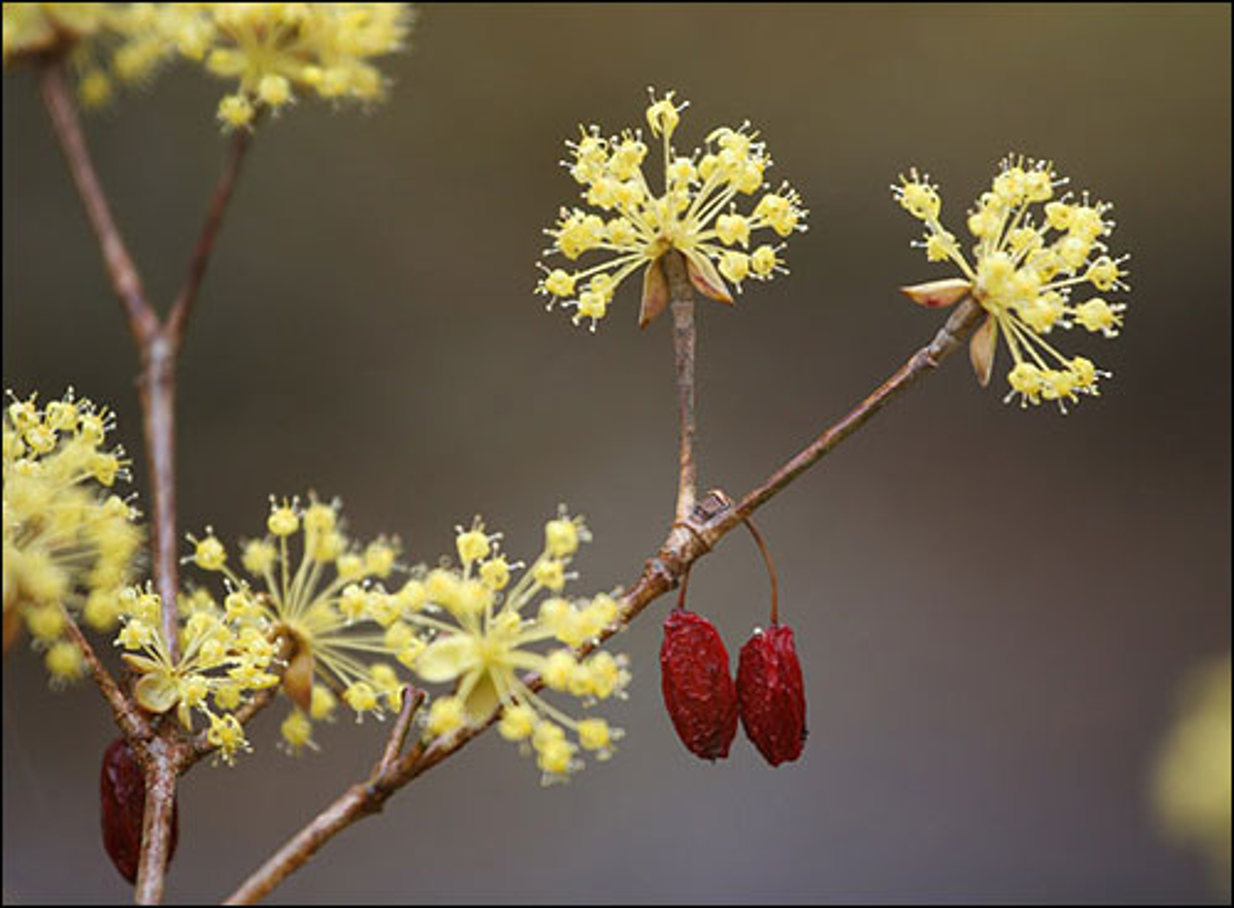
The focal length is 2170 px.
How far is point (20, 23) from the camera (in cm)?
23.1
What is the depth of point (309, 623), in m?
0.206
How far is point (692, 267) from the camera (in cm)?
21.0
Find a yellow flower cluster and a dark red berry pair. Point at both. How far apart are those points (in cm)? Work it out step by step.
Yellow flower cluster: pixel (504, 645), depth ~ 19.3 cm
Dark red berry pair: pixel (726, 699), depth ~ 20.4 cm
Difference across the image ~ 2.1 cm
Depth difference = 20.4 - 19.3 = 1.1 cm
Total distance = sqrt(difference across the image**2 + depth difference**2) = sqrt(2.1**2 + 1.1**2) = 2.4 cm
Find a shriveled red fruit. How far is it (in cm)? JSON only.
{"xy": [697, 684], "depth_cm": 20.3}
